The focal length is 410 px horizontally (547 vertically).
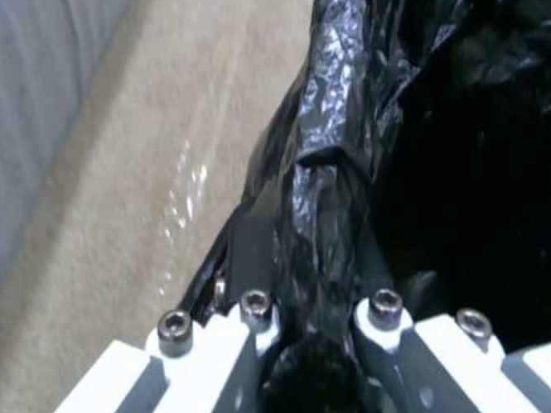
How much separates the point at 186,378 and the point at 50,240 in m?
0.42

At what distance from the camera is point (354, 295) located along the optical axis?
0.10 metres

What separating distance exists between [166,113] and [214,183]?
0.345 feet

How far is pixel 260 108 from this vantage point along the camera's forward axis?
0.55 metres

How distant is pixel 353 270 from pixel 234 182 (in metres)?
0.40

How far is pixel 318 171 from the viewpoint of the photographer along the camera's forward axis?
11.0 cm

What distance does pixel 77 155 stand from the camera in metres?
0.48

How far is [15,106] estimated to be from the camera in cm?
37.8

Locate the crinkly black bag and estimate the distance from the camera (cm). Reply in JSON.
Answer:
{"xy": [332, 185], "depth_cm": 10.9}

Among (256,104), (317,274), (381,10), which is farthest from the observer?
(256,104)

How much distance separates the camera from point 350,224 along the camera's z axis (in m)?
0.11

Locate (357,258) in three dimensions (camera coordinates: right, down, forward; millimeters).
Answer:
(22, 10, 108)

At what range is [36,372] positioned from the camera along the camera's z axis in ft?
1.23

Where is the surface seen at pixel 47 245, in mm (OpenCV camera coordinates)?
(-250, 32, 431)

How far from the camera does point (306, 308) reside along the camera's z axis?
9.5 centimetres

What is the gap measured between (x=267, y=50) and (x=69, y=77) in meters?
0.27

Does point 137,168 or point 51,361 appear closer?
point 51,361

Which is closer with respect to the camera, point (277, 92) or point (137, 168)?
point (137, 168)
